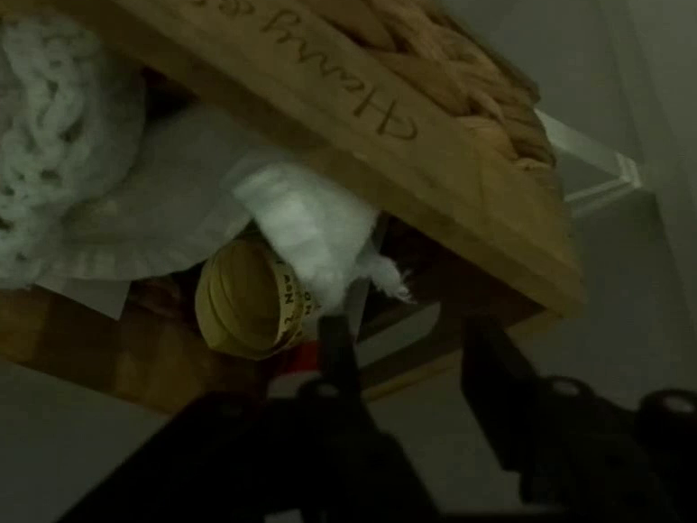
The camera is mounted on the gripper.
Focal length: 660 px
1. Are the camera and the surface at <514, 372> separated by more than 26 centimeters?
A: No
B: Yes
A: No
2. Could you work out the distance between the wooden box seen at <478, 188> and the wicker basket seen at <431, 61>?
A: 7.4 centimeters
B: 4.7 centimeters
B: 4.7 centimeters
3. Please determine how far apart the white cloth seen at <309, 224> and the yellow measuring tape roll seen at <247, 298> are.
A: 27.4 centimeters
B: 9.0 centimeters
C: 15.7 centimeters
D: 5.1 centimeters
C: 15.7 centimeters
4. Okay, the yellow measuring tape roll seen at <247, 298> versus the wooden box seen at <478, 188>: which one's closer to the camera?
A: the yellow measuring tape roll
B: the wooden box
B: the wooden box
5. Range to the white cloth seen at <309, 224>?
A: 33.3 centimeters
B: 17.7 centimeters
B: 17.7 centimeters
6. Looking at this photo, would you say the surface at <265, 379> is nearer to the camera than the wicker basket seen at <431, 61>?
A: Yes
B: No
B: No
7. I need to know: is the surface at <13, 339> nearer the camera than the surface at <623, 34> is?
A: Yes
B: No
A: Yes
8. How distant is the surface at <623, 34> from the surface at <514, 372>?
A: 12.1 centimeters
B: 32.6 centimeters
C: 7.4 centimeters
D: 19.8 centimeters
B: 32.6 centimeters
